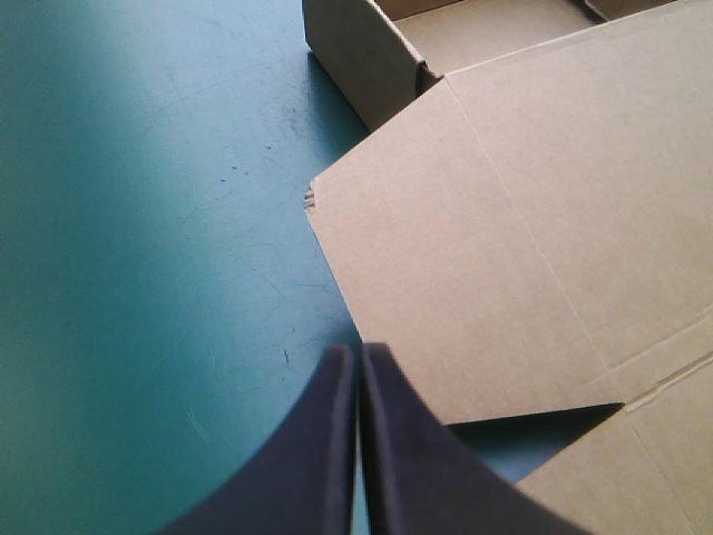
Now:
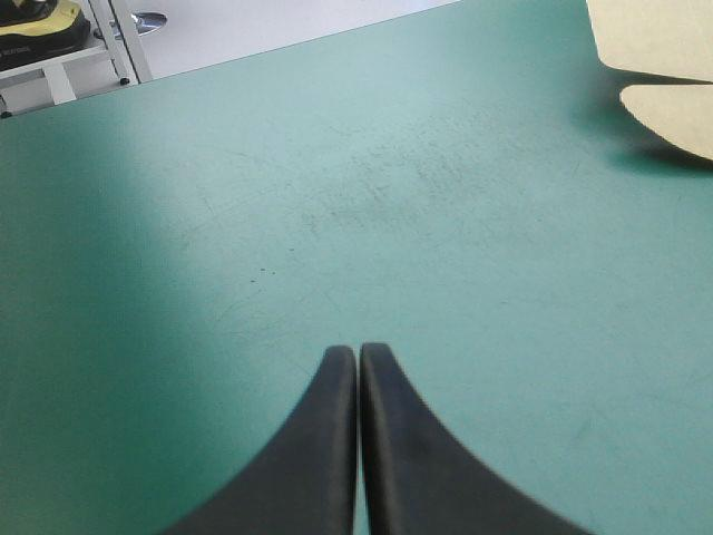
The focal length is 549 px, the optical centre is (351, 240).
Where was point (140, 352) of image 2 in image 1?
[96, 251]
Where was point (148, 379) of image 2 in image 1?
[104, 281]
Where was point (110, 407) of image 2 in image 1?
[62, 309]
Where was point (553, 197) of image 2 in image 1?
hidden
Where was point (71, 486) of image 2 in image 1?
[20, 392]
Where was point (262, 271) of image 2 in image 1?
[234, 169]
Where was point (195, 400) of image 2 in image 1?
[156, 309]
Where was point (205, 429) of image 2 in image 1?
[166, 342]
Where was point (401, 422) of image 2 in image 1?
on the gripper
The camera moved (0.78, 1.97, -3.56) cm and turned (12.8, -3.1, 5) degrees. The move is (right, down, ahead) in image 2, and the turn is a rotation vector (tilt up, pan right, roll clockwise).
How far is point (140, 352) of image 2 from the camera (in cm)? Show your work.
In image 1: (96, 251)
Lens distortion: small
Corrected for the turn = (96, 251) rotated by (-12.8, 3.1, -5) degrees = (131, 396)
Disparity in y = 396 − 352 = 44 px
Pixels from centre = 396 − 240 = 156 px
Depth = (focal length × move down − pixels from centre × move ahead) / disparity = (549 × 1.97 − 156 × (-3.56)) / 44 = (1081.53 − (-555.36)) / 44 = 1636.89 / 44 = 37.2 cm
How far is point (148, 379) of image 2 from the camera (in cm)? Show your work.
In image 1: (104, 281)
Lens distortion: small
Corrected for the turn = (104, 281) rotated by (-12.8, 3.1, -5) degrees = (138, 427)
Disparity in y = 427 − 379 = 48 px
Pixels from centre = 427 − 240 = 187 px
Depth = (focal length × move down − pixels from centre × move ahead) / disparity = (549 × 1.97 − 187 × (-3.56)) / 48 = (1081.53 − (-665.72)) / 48 = 1747.25 / 48 = 36.4 cm
